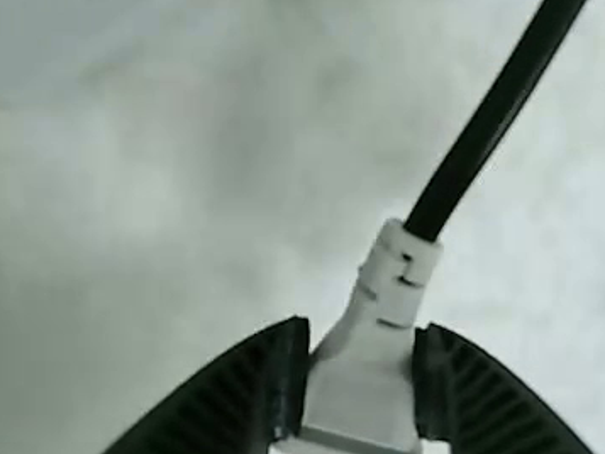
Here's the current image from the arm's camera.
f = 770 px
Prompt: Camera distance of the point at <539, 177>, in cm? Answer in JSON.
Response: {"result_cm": 15}

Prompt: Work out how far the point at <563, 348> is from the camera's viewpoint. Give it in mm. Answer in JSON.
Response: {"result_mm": 156}

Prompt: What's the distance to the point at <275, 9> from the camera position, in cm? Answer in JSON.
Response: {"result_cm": 14}

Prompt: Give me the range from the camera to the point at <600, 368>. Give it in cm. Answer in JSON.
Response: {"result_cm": 16}

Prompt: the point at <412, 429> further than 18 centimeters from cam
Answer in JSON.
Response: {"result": false}

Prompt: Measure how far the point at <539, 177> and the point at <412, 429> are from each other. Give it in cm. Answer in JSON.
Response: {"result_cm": 6}

